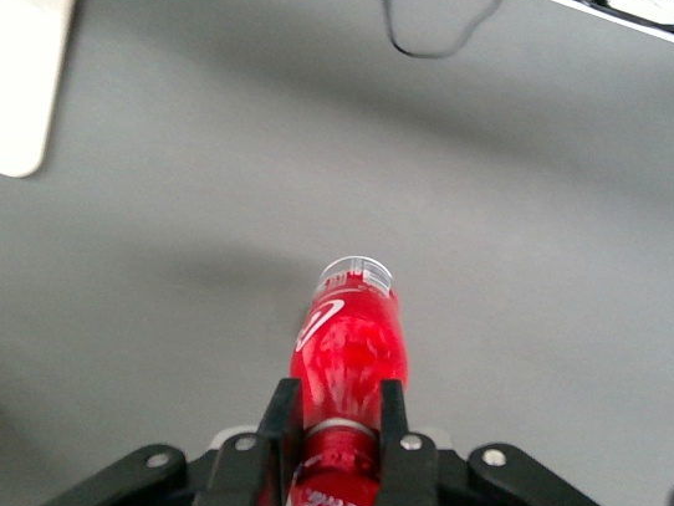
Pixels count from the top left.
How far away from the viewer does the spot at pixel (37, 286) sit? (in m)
0.632

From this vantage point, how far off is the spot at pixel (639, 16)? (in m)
0.553

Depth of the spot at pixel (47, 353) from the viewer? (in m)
0.647

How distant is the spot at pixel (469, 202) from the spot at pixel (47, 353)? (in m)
0.581

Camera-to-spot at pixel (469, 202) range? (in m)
0.596

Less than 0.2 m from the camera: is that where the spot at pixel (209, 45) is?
No.

